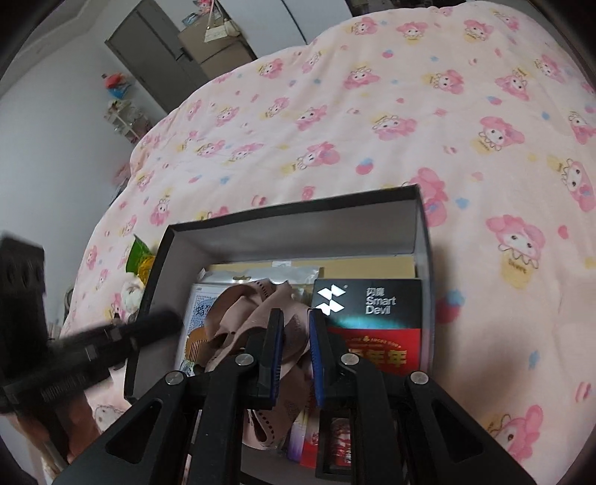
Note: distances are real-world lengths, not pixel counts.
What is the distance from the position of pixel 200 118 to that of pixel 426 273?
833 millimetres

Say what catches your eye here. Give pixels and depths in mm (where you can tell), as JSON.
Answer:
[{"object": "soft pinkish-brown cloth", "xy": [252, 316], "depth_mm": 167}, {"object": "pink blanket", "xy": [373, 122], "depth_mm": 356}, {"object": "brown comb", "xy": [196, 344]}, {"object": "grey box", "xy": [298, 231], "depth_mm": 233}, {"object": "shiny packet", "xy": [292, 274], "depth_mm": 256}]

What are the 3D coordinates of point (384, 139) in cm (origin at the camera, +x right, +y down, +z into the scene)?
(14.9, -19.1, 32.7)

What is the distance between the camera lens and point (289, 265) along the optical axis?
0.269 metres

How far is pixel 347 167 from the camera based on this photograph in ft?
1.082

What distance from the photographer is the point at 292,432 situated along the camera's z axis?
0.165 m

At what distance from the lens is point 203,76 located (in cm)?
172.5

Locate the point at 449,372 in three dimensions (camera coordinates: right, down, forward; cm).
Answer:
(13.9, 10.5, 15.2)

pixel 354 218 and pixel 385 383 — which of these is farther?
pixel 354 218

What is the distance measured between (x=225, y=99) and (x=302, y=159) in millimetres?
496

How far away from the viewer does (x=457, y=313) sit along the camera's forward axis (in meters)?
0.172

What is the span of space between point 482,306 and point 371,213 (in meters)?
0.143

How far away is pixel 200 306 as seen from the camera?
279mm

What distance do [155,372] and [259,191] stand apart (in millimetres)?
320

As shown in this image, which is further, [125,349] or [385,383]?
[125,349]

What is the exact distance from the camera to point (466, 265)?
18.7cm

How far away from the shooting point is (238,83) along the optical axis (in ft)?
1.971

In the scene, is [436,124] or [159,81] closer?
[436,124]
